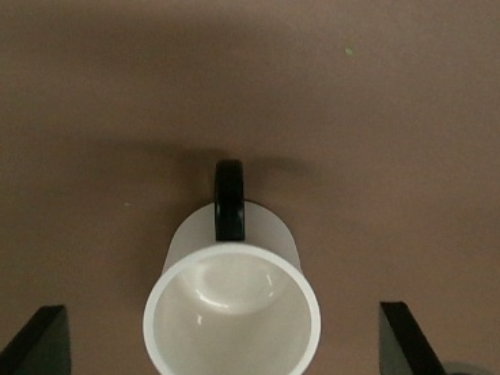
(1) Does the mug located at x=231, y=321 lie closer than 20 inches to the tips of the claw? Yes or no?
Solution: yes
